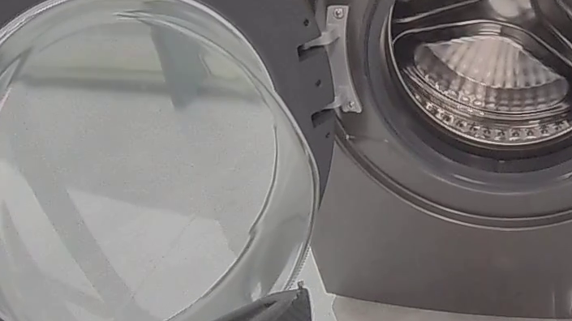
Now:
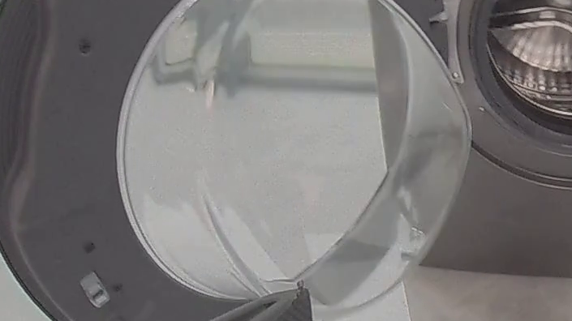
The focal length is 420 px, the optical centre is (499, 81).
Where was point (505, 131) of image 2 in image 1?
[412, 163]
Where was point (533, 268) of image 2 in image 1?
[465, 306]
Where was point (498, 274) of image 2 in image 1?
[430, 309]
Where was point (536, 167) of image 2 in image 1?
[453, 204]
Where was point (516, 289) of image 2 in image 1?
out of view
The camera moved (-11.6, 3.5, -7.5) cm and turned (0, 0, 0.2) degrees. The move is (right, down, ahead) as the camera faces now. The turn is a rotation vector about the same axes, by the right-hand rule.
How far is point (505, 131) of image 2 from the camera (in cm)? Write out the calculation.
Same point in image 1: (412, 163)
Lens distortion: small
With the camera's turn undone = (412, 163) rotated by (0, 0, -0.2) degrees = (412, 163)
Disparity in x = 412 - 505 = -93 px
Pixels from centre = 412 - 499 = -87 px
Depth = (focal length * move right - pixels from centre * move ahead) / disparity = (420 * (-11.6) - (-87) * (-7.5)) / (-93) = (-4872 - 652.5) / (-93) = -5524.5 / (-93) = 59.4 cm
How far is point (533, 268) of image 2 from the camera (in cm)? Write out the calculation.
Same point in image 1: (465, 306)
Lens distortion: too large to triangulate
Depth by eye ~ 72.7 cm
